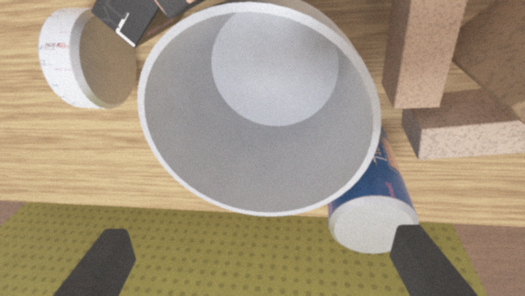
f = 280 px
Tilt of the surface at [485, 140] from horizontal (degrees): 0
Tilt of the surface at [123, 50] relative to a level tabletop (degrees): 90
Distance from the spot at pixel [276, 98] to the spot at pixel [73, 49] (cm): 17.7
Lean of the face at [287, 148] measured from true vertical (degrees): 8
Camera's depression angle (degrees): 53
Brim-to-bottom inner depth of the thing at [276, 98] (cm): 11.3
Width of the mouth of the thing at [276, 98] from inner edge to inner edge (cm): 14.8
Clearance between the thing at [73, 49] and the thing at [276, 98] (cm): 6.5
